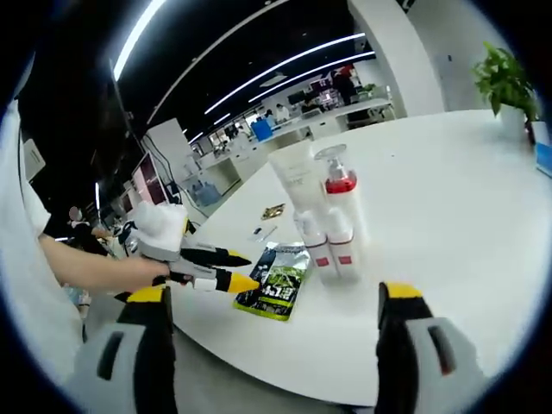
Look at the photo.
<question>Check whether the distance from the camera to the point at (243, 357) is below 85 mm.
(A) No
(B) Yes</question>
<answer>(A) No</answer>
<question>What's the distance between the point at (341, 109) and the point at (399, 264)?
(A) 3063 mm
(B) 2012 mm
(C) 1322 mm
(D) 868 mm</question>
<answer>(A) 3063 mm</answer>
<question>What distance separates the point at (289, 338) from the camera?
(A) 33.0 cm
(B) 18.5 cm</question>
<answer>(B) 18.5 cm</answer>
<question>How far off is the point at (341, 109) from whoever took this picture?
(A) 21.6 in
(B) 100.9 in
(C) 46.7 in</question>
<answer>(B) 100.9 in</answer>
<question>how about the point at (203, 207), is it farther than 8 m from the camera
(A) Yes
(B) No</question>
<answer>(B) No</answer>
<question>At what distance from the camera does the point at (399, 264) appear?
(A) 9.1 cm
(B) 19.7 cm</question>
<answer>(B) 19.7 cm</answer>
